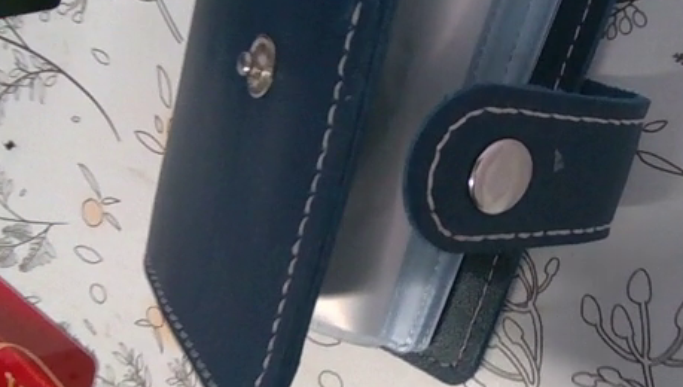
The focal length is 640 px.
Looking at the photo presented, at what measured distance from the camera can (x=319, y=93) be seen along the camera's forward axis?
81 mm

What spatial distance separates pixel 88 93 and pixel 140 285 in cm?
5.3

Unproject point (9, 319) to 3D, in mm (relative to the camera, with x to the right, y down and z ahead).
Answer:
(-105, 40, 207)

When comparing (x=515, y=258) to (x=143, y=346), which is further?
(x=143, y=346)

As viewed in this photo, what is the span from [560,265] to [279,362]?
2.21 inches

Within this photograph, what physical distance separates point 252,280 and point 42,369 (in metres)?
0.141

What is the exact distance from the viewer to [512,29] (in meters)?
0.102

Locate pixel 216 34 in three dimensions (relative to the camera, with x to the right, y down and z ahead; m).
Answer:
(-0.021, -0.026, 0.112)

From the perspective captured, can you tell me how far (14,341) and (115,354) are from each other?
0.048m

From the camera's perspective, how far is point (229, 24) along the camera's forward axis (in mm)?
107

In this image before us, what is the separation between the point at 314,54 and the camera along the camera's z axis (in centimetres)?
8.2

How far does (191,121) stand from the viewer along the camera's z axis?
0.119 m

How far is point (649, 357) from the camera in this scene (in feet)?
0.346

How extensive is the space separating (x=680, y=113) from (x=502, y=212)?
43 millimetres

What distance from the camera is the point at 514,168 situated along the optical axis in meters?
0.079

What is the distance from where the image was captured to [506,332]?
0.119m

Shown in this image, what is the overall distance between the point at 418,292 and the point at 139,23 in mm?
100

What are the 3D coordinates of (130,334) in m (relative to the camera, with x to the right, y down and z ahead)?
(-0.058, 0.039, 0.177)

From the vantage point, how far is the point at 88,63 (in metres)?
0.177

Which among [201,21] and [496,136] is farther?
[201,21]

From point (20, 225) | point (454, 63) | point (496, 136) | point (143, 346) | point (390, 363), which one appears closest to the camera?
point (496, 136)

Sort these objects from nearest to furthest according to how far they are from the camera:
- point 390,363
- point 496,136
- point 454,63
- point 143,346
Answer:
point 496,136
point 454,63
point 390,363
point 143,346

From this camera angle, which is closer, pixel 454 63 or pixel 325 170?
pixel 325 170
